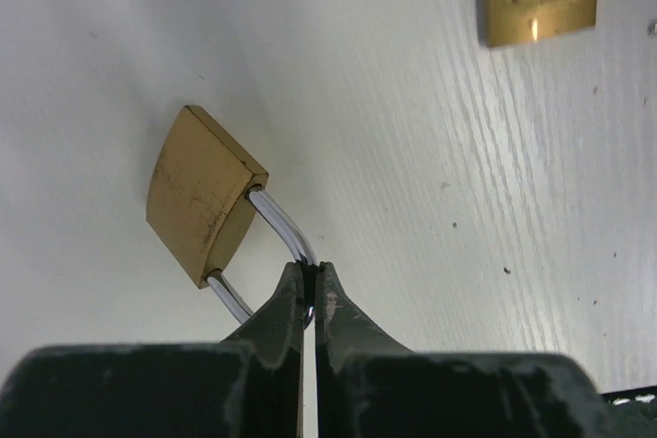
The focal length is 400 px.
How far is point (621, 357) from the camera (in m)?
0.21
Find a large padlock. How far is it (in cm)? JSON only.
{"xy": [209, 196], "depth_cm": 16.1}
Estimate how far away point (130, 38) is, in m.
0.17
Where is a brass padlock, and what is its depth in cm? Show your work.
Location: (522, 20)
Opposite edges: (487, 23), (595, 23)
Size in the image = 595 - 487 = 108 px
Physical size: about 3.8 cm
Depth = focal length * physical size / size in the image = 400 * 3.8 / 108 = 14.1 cm
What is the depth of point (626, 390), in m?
0.22
